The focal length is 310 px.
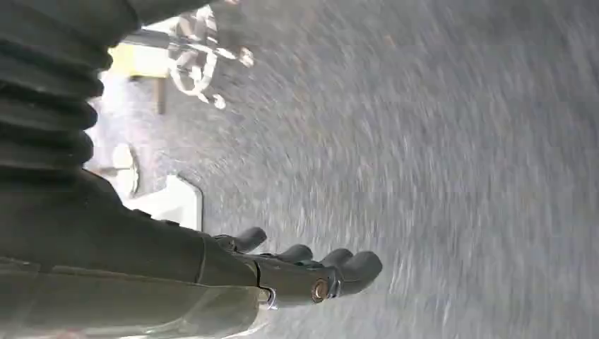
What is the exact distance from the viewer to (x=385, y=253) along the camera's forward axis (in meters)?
0.671
